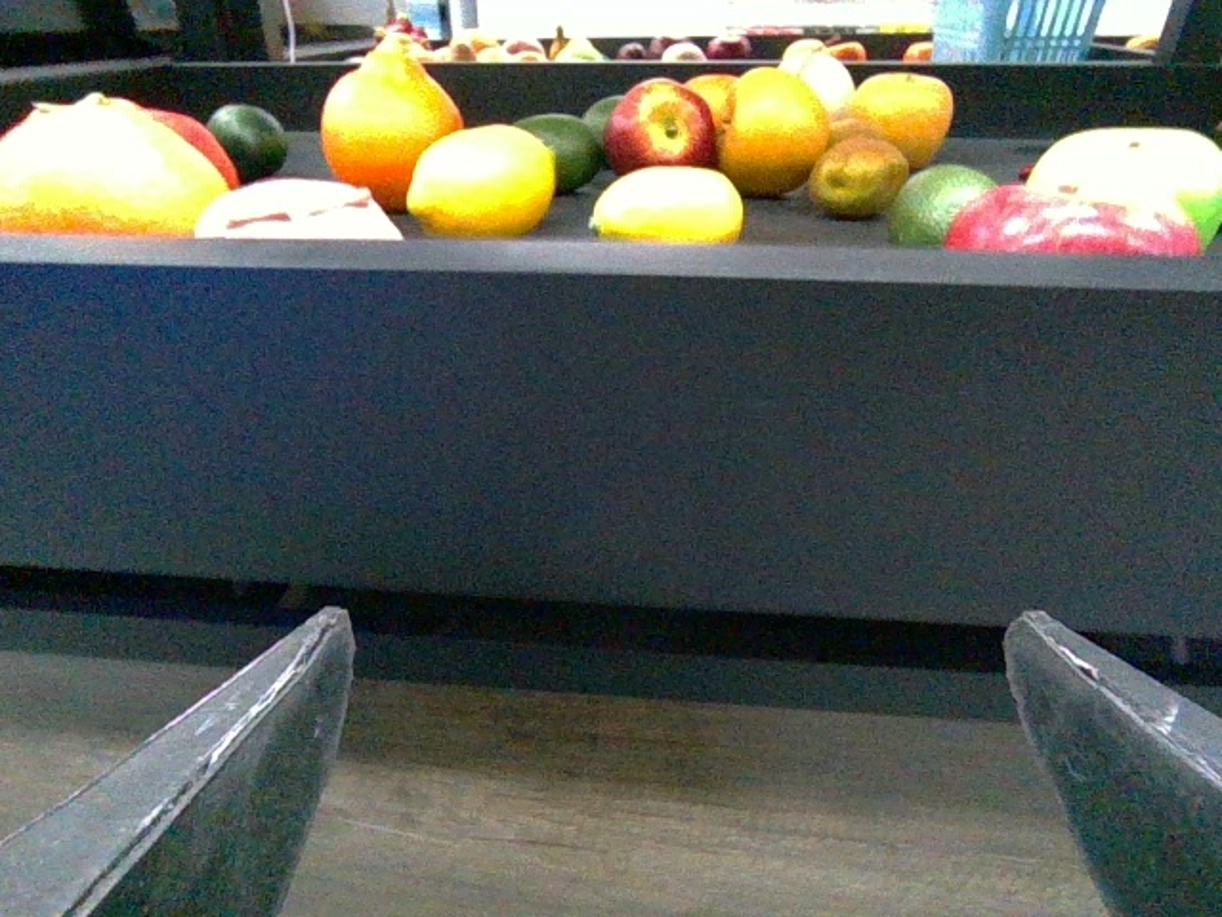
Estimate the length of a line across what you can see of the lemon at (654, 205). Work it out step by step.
Physical size ≈ 8.5 cm
Edges: (594, 205), (743, 205)
Size in the image = 743 - 594 = 149 px
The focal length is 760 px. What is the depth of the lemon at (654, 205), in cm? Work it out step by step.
Depth = focal length · physical size / size in the image = 760 · 8.5 / 149 = 43.4 cm
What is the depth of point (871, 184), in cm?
48.5
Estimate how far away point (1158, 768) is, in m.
0.076
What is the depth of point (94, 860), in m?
0.059
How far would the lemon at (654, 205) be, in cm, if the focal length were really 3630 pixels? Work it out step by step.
Depth = focal length · physical size / size in the image = 3630 · 8.5 / 149 = 207.1 cm
